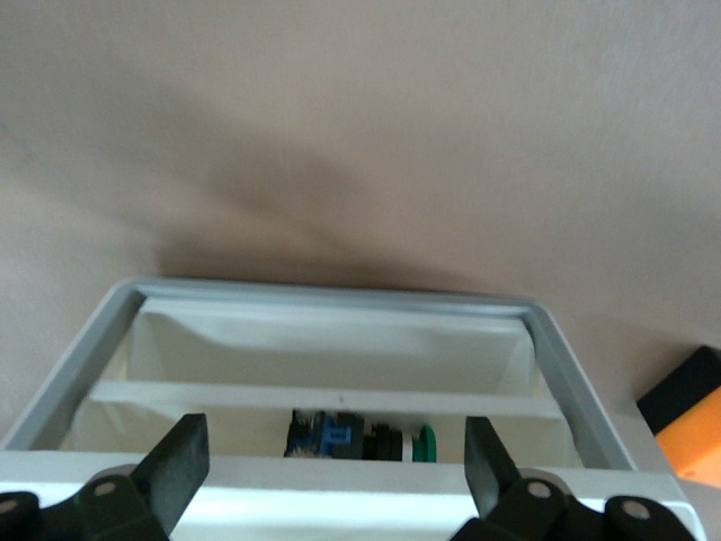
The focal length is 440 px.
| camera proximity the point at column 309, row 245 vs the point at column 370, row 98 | The point at column 370, row 98. |
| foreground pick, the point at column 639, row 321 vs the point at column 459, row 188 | The point at column 459, row 188. |
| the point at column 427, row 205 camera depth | 10.3 in. |
